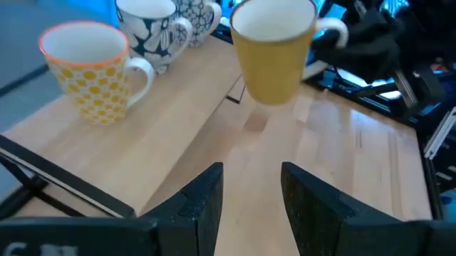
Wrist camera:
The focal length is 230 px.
What's the offset between my fingertips and the flower-patterned mug located at (151,22), per axis of my own frame? No need to be exact.
Answer: left by 118 millimeters; up by 87 millimeters; forward by 246 millimeters
